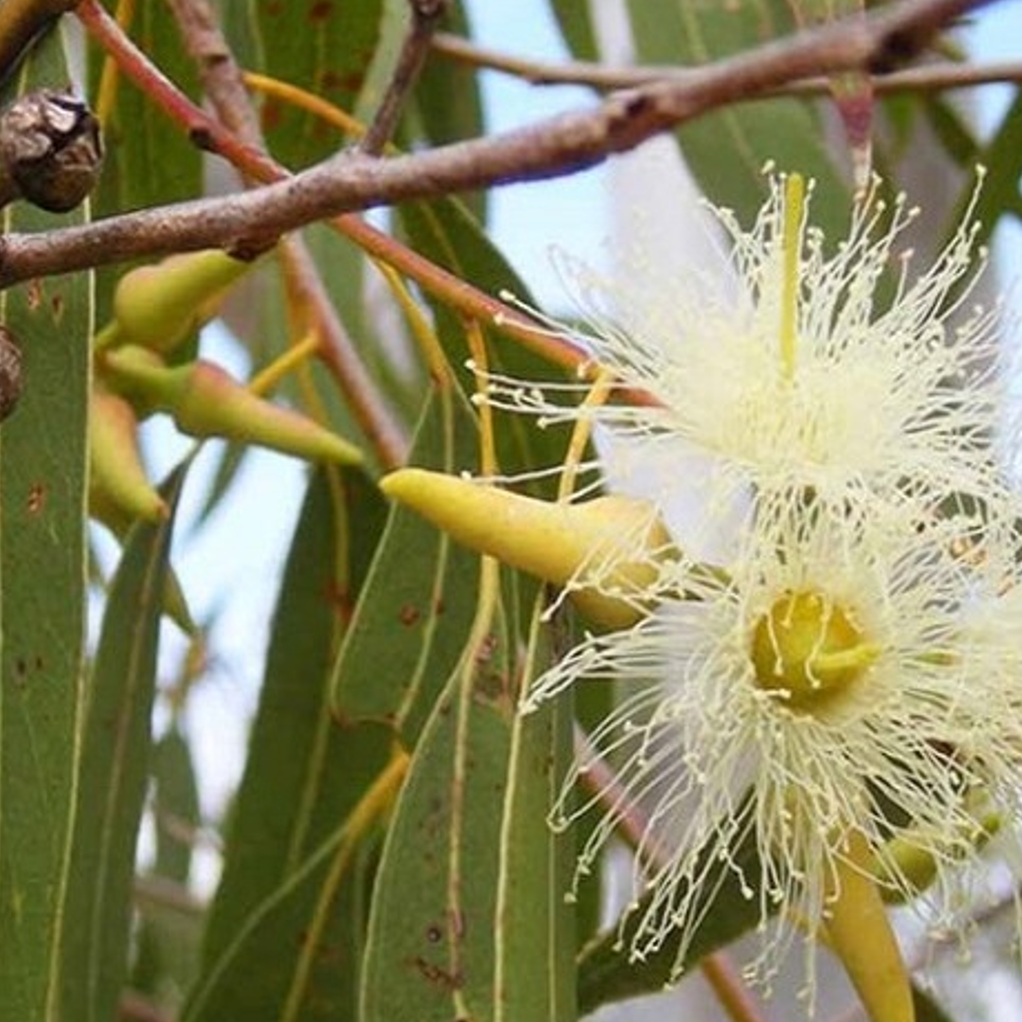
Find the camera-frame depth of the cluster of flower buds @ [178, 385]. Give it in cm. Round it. 25
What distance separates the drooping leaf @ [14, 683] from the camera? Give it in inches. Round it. 9
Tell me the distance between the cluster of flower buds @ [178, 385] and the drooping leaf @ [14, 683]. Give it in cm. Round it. 3
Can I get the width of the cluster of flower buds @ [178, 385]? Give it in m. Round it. 0.02
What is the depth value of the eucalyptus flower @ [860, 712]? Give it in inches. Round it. 9
